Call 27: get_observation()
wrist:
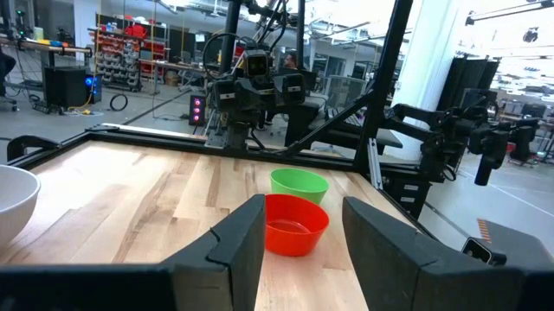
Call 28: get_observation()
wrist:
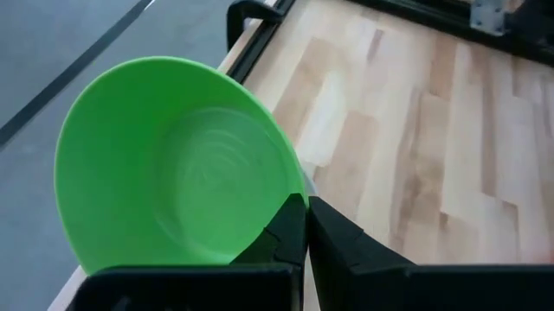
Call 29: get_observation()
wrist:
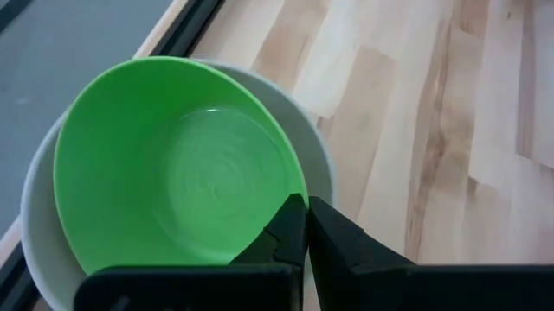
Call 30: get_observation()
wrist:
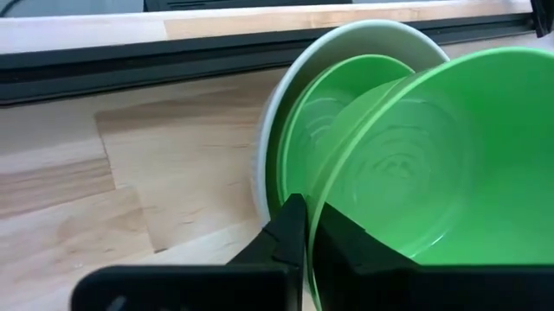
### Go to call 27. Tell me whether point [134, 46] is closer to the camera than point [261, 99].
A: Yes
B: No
B

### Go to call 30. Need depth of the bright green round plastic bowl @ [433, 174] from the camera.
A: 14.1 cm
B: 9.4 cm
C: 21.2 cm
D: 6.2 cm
A

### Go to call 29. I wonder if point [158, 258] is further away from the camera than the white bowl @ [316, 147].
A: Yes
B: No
B

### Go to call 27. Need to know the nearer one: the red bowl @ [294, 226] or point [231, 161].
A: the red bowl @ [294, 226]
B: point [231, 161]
A

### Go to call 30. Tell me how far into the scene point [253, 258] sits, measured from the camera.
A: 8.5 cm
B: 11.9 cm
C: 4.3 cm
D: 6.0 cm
D

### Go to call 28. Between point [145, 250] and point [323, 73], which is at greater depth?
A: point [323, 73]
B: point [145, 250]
A

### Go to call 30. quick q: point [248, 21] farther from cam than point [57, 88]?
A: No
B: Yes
B

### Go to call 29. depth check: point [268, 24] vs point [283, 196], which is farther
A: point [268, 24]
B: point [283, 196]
A

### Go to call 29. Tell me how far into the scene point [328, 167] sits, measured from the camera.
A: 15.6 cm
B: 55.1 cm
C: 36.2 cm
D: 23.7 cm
A

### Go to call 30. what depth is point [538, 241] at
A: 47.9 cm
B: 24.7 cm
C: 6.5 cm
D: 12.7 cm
D

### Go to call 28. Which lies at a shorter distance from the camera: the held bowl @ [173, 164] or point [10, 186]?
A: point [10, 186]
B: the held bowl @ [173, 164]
B

